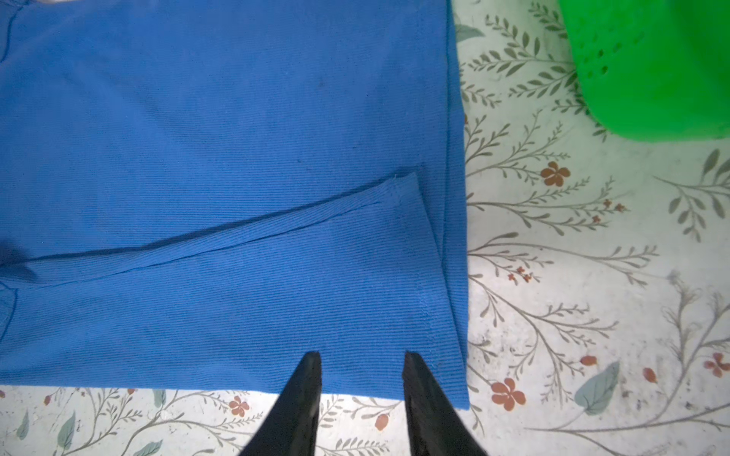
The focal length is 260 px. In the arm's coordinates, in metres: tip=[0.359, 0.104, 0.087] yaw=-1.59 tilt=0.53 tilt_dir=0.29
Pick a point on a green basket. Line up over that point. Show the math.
Green basket: pixel (650, 48)
Going straight down, the gripper lands at: (379, 311)
Error right in the picture ≈ 0.108 m
Error up in the picture ≈ 0.110 m
Picture right, in the arm's axes = (cos(yaw), sin(yaw)) = (cos(-1.59), sin(-1.59)) = (-0.019, -1.000)
Picture up, in the arm's axes = (-sin(yaw), cos(yaw)) = (1.000, -0.019)
Move = error right × picture right + error up × picture up = 0.108 × (-0.019, -1.000) + 0.110 × (1.000, -0.019) = (0.108, -0.110) m
Target = tip + move = (0.359, 0.104) + (0.108, -0.110) = (0.467, -0.006) m
Distance to move = √(0.108² + (-0.110)²) = 0.154 m
Lined up before the move (within 0.02 m)? 0.154 ≥ 0.02, so no
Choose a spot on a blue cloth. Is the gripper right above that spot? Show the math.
Blue cloth: pixel (188, 122)
Going straight down, the gripper lands at: (379, 311)
Error right in the picture ≈ -0.134 m
Error up in the picture ≈ 0.121 m
Picture right, in the arm's axes = (cos(yaw), sin(yaw)) = (cos(-1.59), sin(-1.59)) = (-0.019, -1.000)
Picture up, in the arm's axes = (-sin(yaw), cos(yaw)) = (1.000, -0.019)
Move = error right × picture right + error up × picture up = -0.134 × (-0.019, -1.000) + 0.121 × (1.000, -0.019) = (0.124, 0.132) m
Target = tip + move = (0.359, 0.104) + (0.124, 0.132) = (0.483, 0.236) m
Distance to move = √(0.124² + 0.132²) = 0.181 m
Lined up (within 0.02 m)? 0.181 ≥ 0.02, so no
